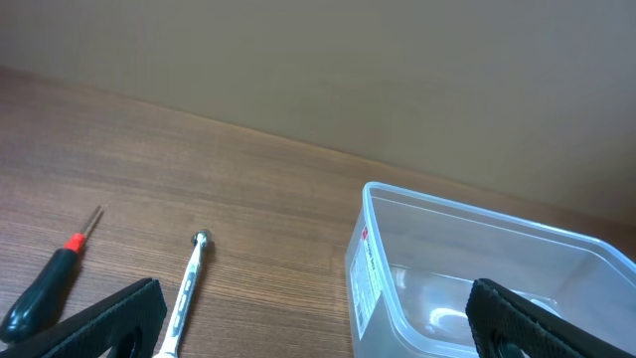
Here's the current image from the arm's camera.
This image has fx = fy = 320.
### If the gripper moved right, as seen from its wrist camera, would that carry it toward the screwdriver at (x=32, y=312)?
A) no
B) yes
A

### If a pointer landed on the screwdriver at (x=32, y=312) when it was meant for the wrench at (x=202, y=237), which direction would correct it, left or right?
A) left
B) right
B

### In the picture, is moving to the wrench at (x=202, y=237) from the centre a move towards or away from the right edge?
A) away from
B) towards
A

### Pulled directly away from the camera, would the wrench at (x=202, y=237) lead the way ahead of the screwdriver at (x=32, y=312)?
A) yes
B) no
A

